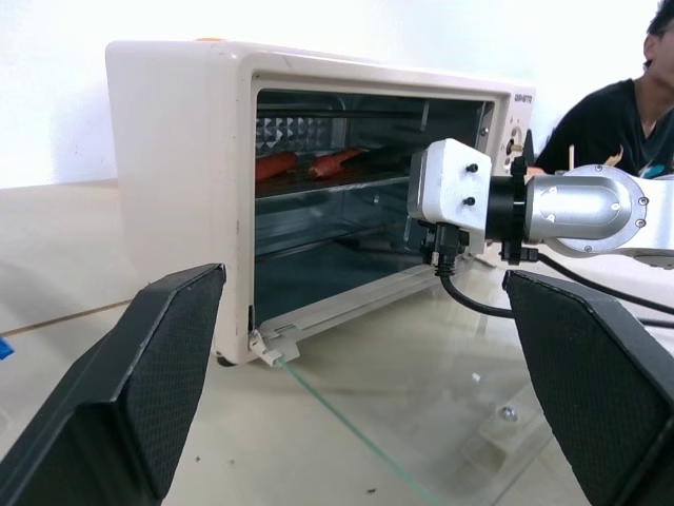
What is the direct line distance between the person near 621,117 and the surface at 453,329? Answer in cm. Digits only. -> 92.1
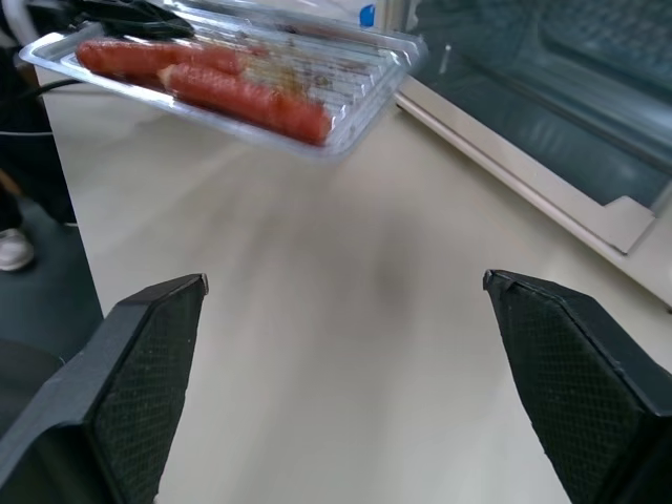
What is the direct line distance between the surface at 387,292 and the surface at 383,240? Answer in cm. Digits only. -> 4.5
